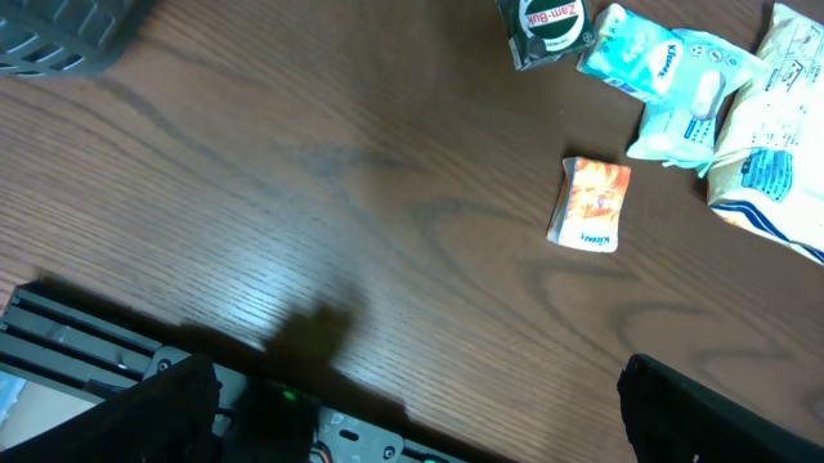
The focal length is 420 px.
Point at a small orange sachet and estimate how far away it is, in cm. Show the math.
Location: (592, 203)
Edge pixels: (580, 250), (597, 161)
Size in pixels = √((597 − 580)² + (250 − 161)²) = 91 px
Physical size ≈ 7.2 cm
Depth = focal length × physical size ÷ size in pixels = 420 × 7.2 ÷ 91 = 33.2 cm
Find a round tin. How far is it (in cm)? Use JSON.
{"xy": [547, 26], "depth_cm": 32.9}
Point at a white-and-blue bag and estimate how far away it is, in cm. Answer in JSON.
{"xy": [779, 122], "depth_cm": 35.2}
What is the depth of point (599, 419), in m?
0.387
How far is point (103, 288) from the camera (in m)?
0.317
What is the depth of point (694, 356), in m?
0.397
